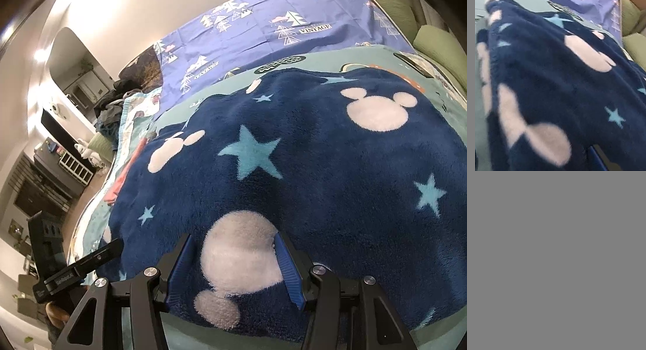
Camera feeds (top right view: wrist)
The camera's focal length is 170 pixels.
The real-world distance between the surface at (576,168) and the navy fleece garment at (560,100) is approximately 1.9 inches.
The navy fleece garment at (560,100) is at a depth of 4.6 inches.
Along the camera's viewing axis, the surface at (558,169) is 3.4 inches out.
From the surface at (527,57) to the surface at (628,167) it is 4.9 inches.
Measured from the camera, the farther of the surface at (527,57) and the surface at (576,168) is the surface at (527,57).
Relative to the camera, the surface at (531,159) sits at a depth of 3.3 inches.
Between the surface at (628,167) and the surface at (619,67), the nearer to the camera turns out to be the surface at (628,167).
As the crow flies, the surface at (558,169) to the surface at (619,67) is 7.0 inches.
